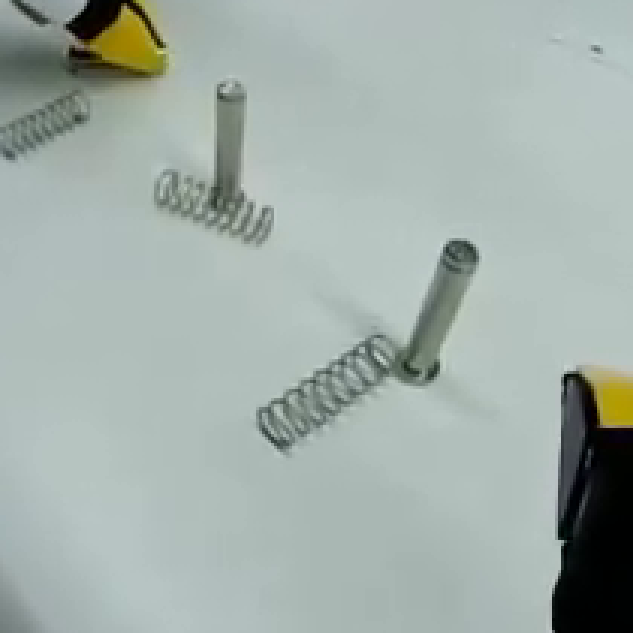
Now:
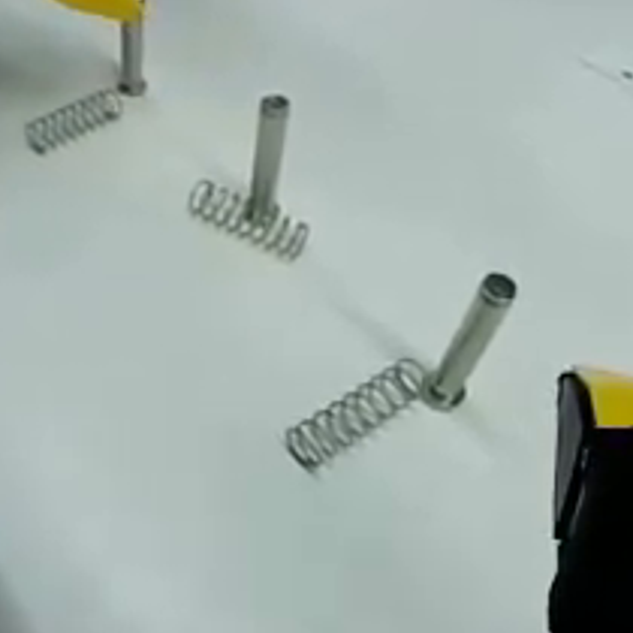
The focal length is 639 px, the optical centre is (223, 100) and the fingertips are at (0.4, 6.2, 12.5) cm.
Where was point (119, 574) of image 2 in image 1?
[111, 567]
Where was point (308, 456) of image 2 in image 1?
[282, 436]
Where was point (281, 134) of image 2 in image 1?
[240, 120]
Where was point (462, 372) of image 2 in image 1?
[434, 344]
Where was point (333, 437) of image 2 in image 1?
[306, 416]
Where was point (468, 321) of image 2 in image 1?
[434, 290]
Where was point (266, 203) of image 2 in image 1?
[231, 190]
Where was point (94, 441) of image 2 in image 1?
[70, 431]
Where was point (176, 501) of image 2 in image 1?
[152, 487]
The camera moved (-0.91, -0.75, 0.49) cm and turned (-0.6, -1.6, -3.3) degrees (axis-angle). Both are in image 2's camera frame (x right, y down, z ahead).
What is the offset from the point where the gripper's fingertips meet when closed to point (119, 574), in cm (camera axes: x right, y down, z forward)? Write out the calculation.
Same point in image 1: (111, 567)
Lens distortion: too large to triangulate
Estimated depth ≈ 14.1 cm
Right of the camera ≈ -2.9 cm
Down from the camera ≈ 13.2 cm
Offset = (right, down, depth) - fingertips = (-2.9, 13.2, 14.1) - (0.4, 6.2, 12.5) = (-3.3, 7.0, 1.6) cm
Would closing now pinch that exact spot? no
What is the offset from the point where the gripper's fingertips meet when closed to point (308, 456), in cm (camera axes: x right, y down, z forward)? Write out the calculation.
Same point in image 1: (282, 436)
Lens distortion: too large to triangulate
Estimated depth ≈ 18.0 cm
Right of the camera ≈ 2.7 cm
Down from the camera ≈ 11.4 cm
Offset = (right, down, depth) - fingertips = (2.7, 11.4, 18.0) - (0.4, 6.2, 12.5) = (2.3, 5.2, 5.5) cm
Would closing now pinch that exact spot? no
